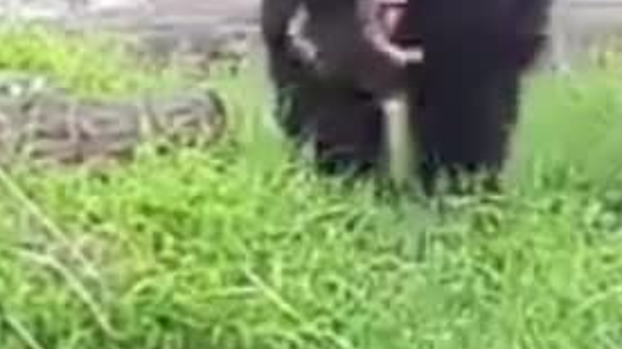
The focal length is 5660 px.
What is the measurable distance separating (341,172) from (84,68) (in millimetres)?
2369

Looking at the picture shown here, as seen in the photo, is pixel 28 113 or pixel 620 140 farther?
pixel 620 140

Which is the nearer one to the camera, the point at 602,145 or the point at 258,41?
the point at 602,145

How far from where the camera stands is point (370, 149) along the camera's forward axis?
10254mm

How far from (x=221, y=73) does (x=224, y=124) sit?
12.0 feet

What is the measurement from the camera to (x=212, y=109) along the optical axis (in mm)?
10351

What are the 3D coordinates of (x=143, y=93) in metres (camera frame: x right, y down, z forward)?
(-0.32, -0.15, 10.72)

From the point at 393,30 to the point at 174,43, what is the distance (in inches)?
176

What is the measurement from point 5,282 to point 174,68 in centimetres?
591

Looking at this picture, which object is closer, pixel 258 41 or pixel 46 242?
pixel 46 242

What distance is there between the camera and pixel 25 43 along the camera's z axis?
12852 millimetres

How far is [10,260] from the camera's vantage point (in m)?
8.09

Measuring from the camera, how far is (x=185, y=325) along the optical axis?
8073 millimetres

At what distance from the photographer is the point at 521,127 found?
37.5 ft

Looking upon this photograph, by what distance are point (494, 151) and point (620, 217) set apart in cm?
44

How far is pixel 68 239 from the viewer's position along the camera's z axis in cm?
826

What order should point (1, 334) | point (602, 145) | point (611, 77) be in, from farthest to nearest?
point (611, 77), point (602, 145), point (1, 334)

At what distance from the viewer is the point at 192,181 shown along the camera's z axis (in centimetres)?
911

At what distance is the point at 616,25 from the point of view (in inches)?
635

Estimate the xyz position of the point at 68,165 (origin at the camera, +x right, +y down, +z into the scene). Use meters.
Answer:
(-0.40, -0.02, 9.45)

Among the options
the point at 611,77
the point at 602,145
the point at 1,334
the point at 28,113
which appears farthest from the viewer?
the point at 611,77

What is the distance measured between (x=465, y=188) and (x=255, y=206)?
44.1 inches

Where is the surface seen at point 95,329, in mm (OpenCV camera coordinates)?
(-304, 219, 7986)
